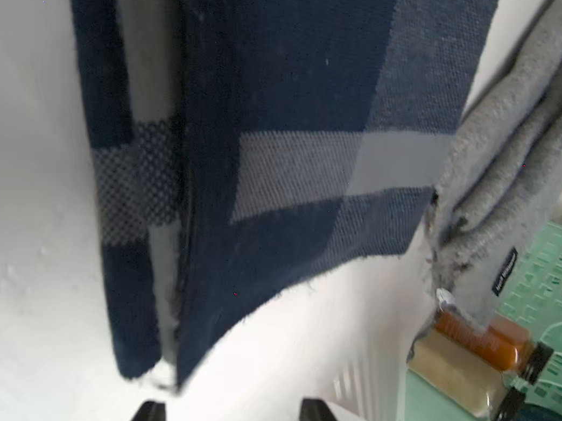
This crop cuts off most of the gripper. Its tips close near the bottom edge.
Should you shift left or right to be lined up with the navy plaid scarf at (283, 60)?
right

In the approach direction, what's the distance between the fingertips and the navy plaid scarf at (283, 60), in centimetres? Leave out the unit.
6.2

